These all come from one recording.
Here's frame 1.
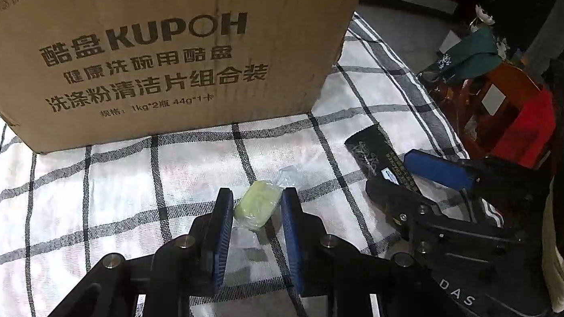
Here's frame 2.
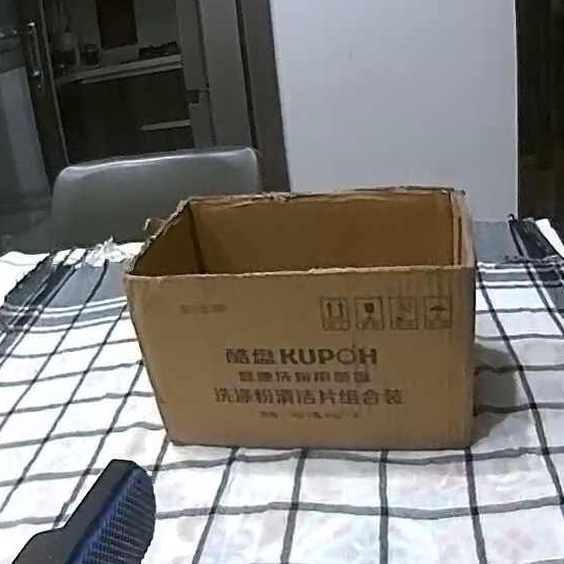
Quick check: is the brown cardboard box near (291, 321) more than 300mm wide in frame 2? no
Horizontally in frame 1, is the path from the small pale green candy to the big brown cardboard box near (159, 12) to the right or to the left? left
